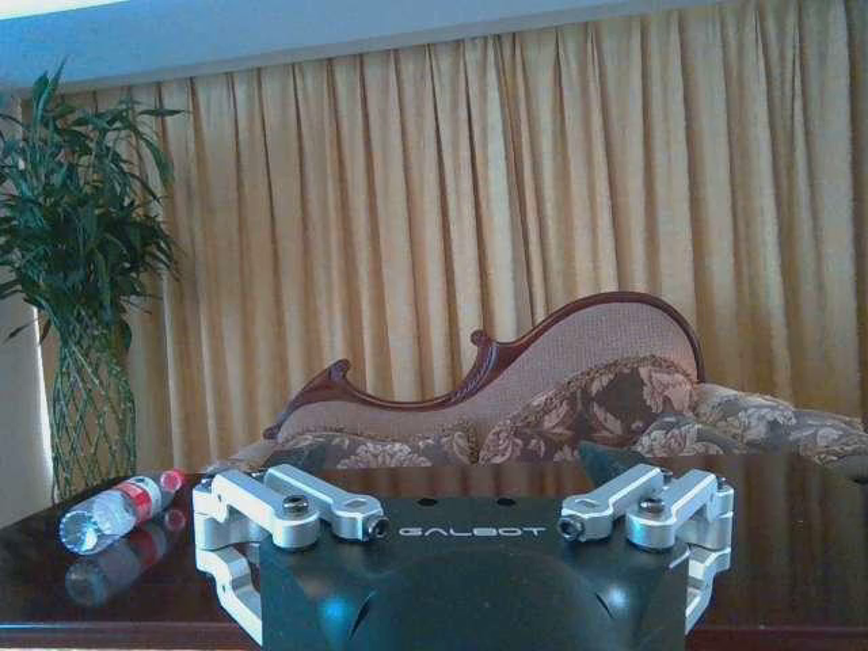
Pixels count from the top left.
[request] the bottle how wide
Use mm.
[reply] 62
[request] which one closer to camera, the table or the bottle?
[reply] table
